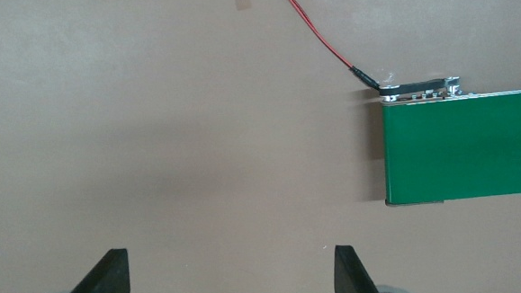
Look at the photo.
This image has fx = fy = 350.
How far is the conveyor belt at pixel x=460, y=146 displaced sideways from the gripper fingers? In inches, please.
Roughly 11.9 inches to the right.
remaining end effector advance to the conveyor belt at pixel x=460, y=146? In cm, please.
Looks like 33.1 centimeters.
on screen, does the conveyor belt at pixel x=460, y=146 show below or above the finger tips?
In the shot, the conveyor belt at pixel x=460, y=146 is above the finger tips.
